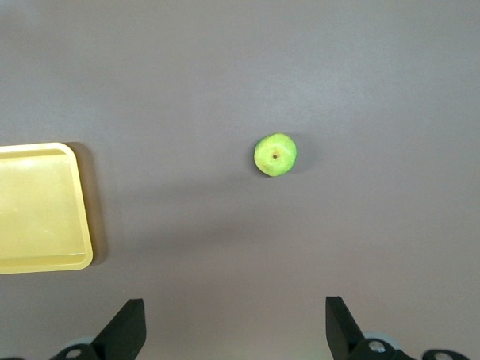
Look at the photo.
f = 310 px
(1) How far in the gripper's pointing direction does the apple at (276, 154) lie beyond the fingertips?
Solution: 38.5 cm.
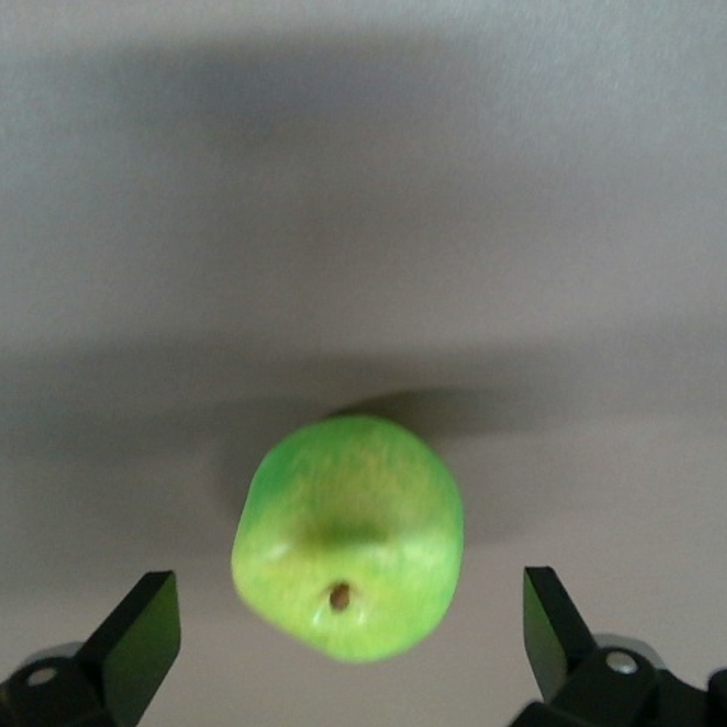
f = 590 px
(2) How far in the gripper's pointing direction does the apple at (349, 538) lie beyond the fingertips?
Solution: 1.6 cm.
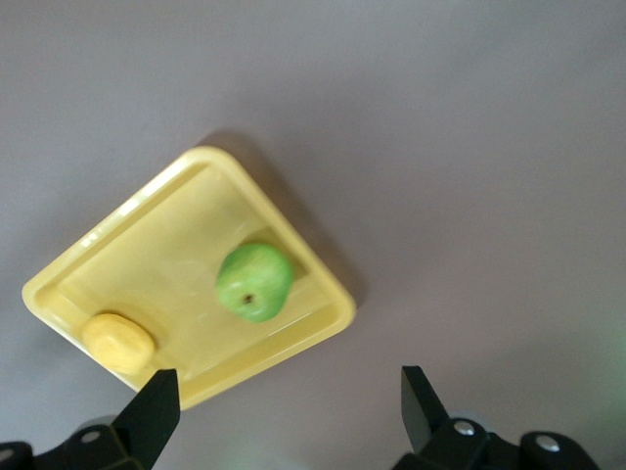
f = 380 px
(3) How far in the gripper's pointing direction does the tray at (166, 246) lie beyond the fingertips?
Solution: 27.2 cm.
